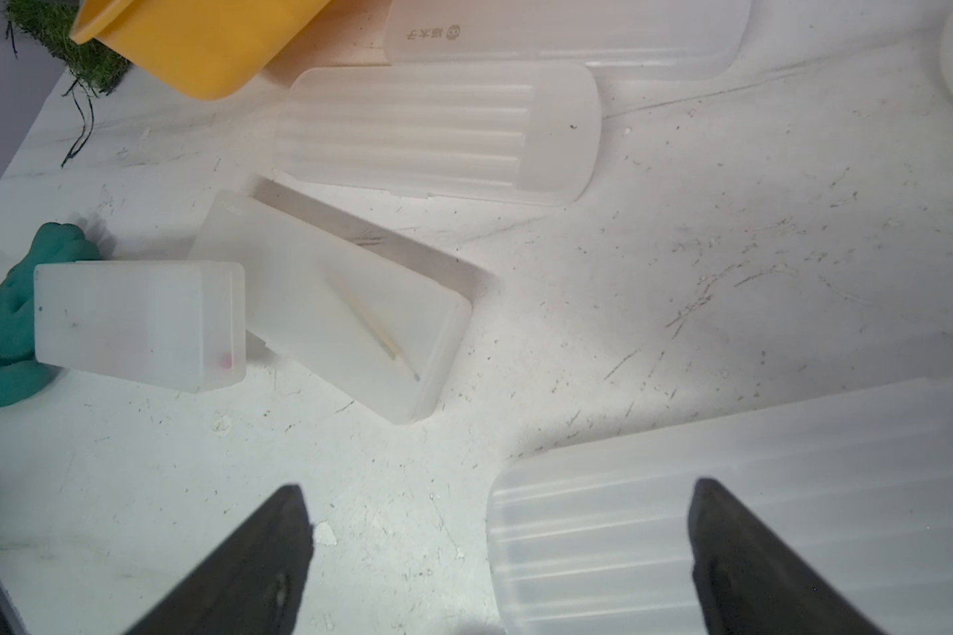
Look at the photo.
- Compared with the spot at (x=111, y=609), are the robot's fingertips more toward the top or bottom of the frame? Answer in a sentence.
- The robot's fingertips are closer to the top edge than the spot at (x=111, y=609).
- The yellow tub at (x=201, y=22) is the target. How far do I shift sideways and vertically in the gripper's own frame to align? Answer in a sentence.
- Move the gripper 164 millimeters to the left and 84 millimeters up.
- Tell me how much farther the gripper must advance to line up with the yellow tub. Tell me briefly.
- The yellow tub: 212 millimeters.
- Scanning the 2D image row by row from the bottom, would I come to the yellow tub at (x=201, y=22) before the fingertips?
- No.
